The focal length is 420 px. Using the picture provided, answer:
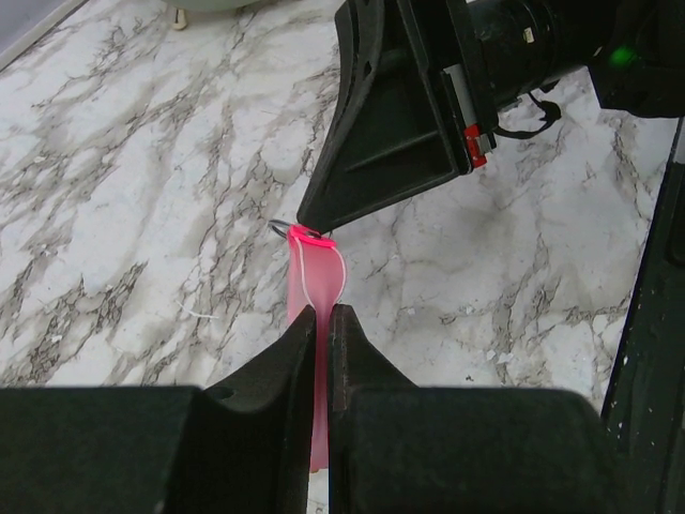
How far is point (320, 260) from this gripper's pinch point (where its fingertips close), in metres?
0.020

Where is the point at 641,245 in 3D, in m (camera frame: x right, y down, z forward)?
(0.249, -0.014, 0.350)

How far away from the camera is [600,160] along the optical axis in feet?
1.281

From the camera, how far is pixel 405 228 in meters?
0.369

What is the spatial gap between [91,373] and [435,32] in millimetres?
336

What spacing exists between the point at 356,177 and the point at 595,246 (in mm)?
254

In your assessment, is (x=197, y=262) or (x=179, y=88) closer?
(x=197, y=262)

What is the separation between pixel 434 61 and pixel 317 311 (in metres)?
0.136

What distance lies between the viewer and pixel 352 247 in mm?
362

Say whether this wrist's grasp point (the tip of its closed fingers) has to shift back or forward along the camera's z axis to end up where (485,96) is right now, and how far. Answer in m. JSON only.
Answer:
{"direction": "forward", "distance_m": 0.047}

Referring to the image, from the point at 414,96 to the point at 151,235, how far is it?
280mm

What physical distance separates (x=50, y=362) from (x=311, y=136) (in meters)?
0.301

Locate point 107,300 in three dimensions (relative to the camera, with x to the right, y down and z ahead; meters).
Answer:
(-0.202, 0.032, 0.352)

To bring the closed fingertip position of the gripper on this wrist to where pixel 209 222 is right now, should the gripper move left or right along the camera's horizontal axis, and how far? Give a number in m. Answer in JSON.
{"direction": "left", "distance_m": 0.118}

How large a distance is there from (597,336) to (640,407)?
0.054 metres

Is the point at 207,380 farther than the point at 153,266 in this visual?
No

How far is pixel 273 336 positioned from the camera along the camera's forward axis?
1.087ft

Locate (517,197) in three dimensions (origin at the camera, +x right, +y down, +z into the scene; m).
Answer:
(0.154, -0.059, 0.377)

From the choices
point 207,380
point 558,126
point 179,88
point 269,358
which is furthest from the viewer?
point 179,88

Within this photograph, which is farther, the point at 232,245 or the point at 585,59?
the point at 232,245

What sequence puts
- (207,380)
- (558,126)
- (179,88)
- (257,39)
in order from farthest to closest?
(257,39), (179,88), (558,126), (207,380)

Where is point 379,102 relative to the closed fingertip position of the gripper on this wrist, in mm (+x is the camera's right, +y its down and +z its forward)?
(23, -96, 52)

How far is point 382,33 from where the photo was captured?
0.189 m

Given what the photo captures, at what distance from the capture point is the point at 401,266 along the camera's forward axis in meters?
0.353

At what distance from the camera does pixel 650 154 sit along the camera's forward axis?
391mm

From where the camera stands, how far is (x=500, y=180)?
386 millimetres

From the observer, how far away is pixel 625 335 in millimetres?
319
